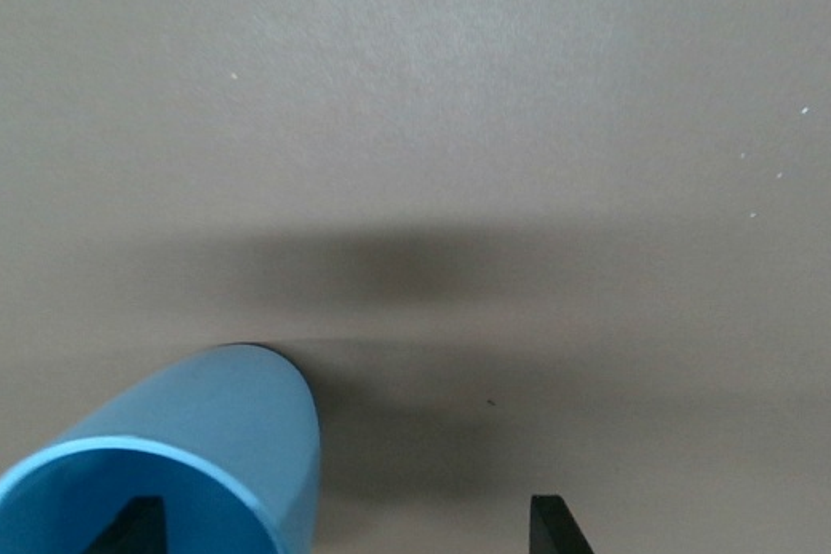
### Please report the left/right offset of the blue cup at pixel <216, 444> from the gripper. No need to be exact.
Left: 0.03 meters

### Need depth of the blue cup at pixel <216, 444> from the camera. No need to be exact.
Approximately 0.15 meters

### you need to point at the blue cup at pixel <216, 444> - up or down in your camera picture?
Up

